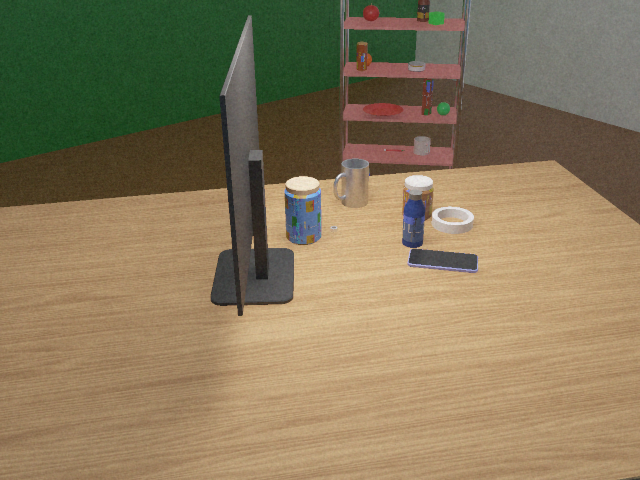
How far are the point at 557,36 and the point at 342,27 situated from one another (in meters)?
2.30

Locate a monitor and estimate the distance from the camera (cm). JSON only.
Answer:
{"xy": [247, 198], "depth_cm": 127.7}

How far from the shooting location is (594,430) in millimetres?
1044

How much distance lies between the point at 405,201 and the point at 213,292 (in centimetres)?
55.2

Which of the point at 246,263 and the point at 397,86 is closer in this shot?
the point at 246,263

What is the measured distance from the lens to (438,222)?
1.62m

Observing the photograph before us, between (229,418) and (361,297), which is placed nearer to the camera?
(229,418)

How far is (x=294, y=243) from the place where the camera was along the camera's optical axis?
1577mm

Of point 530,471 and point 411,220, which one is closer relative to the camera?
point 530,471

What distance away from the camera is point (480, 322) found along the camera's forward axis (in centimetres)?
129.7

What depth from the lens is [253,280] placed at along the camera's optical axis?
1422 millimetres

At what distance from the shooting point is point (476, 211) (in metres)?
1.72

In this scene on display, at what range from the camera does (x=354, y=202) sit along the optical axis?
1738mm

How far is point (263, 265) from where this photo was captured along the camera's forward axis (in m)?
1.41

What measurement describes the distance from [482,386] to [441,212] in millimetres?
627

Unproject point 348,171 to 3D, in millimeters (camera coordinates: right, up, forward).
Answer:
(72, 173, 1702)

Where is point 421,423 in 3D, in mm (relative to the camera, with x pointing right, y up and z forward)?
(160, -289, 1062)

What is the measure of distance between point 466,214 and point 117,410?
0.95 meters
